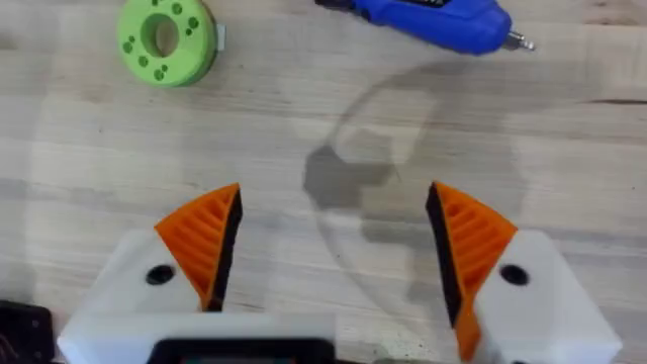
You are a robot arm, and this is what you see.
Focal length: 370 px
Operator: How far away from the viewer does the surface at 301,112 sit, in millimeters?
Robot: 343 mm.
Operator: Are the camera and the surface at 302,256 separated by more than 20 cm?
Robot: Yes.
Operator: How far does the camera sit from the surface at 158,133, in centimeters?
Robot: 37.0 cm.
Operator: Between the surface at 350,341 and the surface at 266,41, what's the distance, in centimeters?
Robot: 30.5 cm.
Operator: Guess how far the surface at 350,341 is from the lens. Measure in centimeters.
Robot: 37.9 cm.
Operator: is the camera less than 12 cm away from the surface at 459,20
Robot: No.
